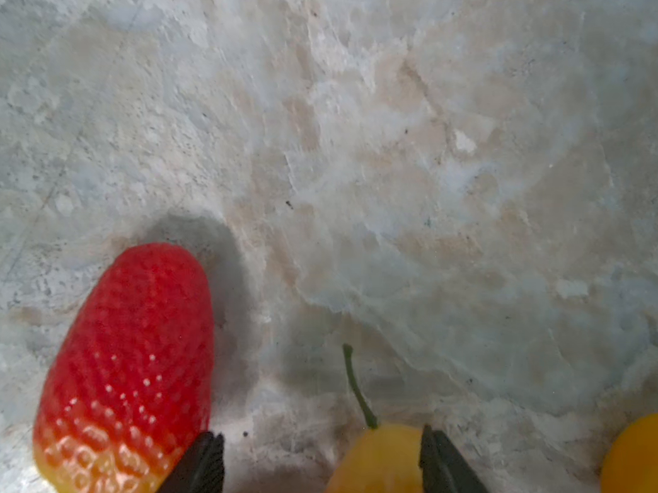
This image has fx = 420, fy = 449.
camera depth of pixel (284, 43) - 128 millimetres.
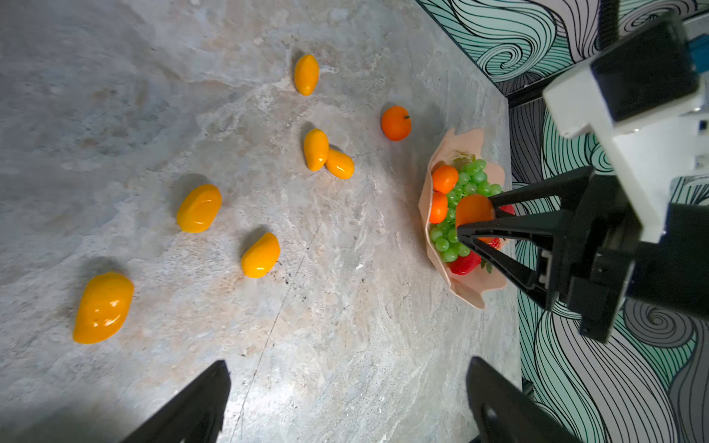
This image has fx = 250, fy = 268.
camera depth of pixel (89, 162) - 161 millimetres.
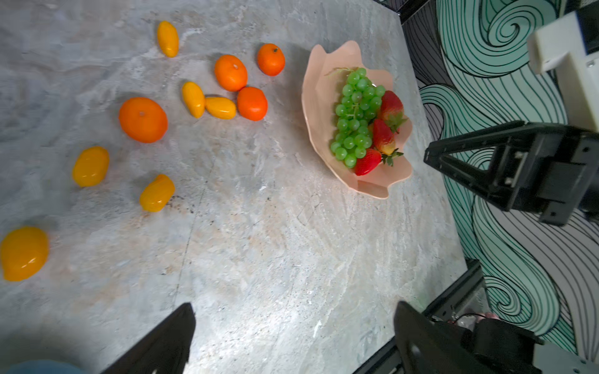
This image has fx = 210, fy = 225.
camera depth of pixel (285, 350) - 274 millimetres.
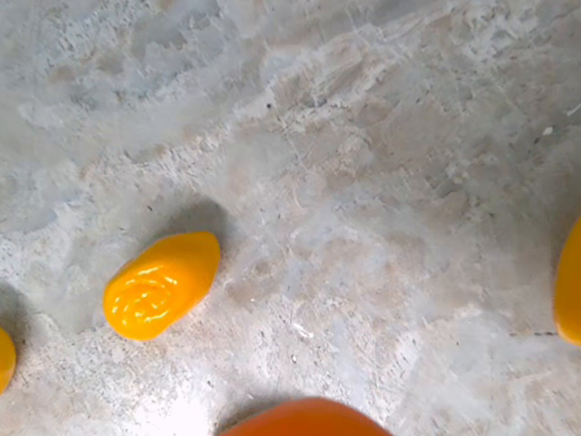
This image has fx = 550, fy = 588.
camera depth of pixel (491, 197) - 154 millimetres.
